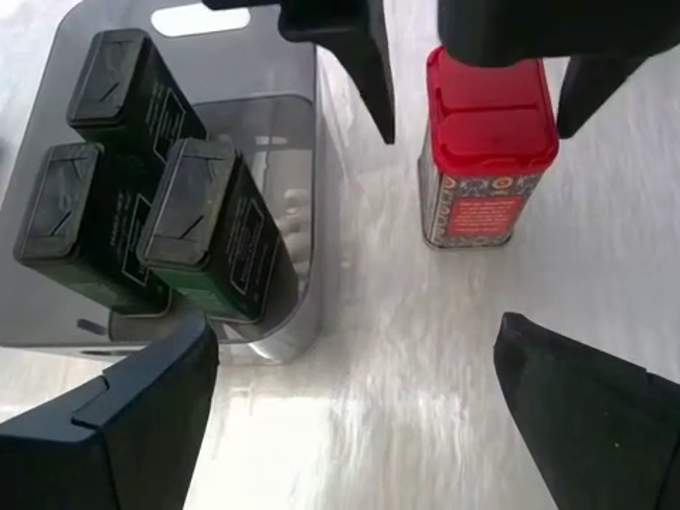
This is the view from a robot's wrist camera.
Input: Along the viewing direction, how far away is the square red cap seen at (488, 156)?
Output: 173 millimetres.
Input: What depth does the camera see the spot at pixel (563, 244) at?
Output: 254 millimetres.
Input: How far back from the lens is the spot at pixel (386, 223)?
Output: 270 millimetres.
